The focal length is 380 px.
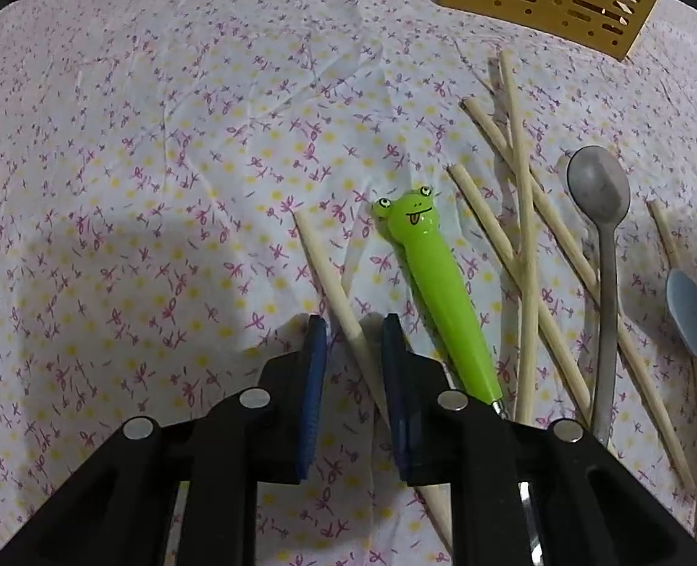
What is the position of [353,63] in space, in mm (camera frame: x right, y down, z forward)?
(2, -108, 167)

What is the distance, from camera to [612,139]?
6.42 inches

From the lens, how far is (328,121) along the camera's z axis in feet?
0.506

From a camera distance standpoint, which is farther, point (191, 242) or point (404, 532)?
point (191, 242)

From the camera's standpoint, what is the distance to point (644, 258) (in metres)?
0.141

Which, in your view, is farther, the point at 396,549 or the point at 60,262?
the point at 60,262

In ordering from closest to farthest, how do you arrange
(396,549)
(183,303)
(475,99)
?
(396,549) < (183,303) < (475,99)

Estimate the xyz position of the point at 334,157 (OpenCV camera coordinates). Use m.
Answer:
(-0.006, -0.051, 0.149)

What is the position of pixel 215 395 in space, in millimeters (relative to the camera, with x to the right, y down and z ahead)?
(-44, 38, 119)

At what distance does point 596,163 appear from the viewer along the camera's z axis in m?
0.147

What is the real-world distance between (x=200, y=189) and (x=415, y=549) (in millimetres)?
155

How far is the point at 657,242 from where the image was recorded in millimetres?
144

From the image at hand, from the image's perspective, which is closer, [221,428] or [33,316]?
[221,428]

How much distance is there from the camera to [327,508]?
0.109 m

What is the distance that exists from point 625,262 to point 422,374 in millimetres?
121

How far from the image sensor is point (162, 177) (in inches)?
5.61

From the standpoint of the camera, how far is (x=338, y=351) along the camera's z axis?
0.126m

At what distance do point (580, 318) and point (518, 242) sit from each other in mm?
40

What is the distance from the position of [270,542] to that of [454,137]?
0.573 ft

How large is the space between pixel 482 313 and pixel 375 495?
0.074m

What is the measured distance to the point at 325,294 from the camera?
131mm

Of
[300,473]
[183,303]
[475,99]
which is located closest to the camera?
[300,473]

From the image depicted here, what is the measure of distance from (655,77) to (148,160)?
346 millimetres
